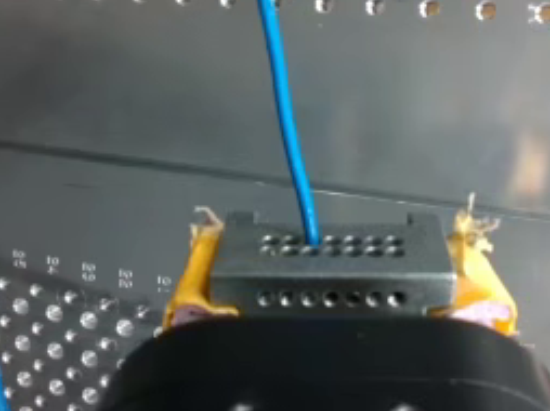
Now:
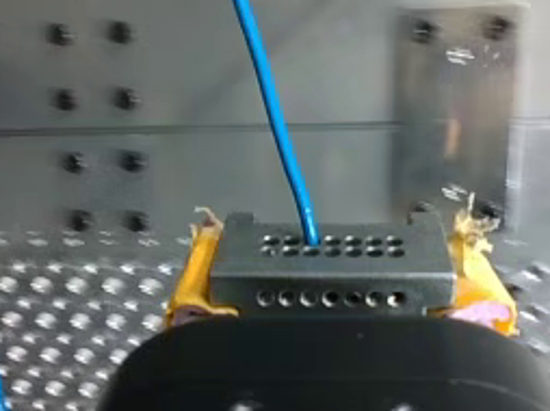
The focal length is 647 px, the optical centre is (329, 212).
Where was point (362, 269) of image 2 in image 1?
moved
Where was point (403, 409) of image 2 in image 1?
on the gripper
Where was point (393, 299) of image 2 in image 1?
moved
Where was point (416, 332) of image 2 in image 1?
on the gripper
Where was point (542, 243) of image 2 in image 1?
out of view
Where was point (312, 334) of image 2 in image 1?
on the gripper
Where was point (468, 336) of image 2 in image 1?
on the gripper
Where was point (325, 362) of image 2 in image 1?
on the gripper
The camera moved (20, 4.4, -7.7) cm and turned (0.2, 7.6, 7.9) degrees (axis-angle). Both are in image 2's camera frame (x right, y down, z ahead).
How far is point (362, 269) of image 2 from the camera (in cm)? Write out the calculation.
In image 1: it moved, so can't triangulate
Estimated depth ≈ 11.2 cm
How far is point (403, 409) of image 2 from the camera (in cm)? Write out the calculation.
In image 1: it moves with the camera, so can't triangulate
Estimated depth ≈ 7.4 cm
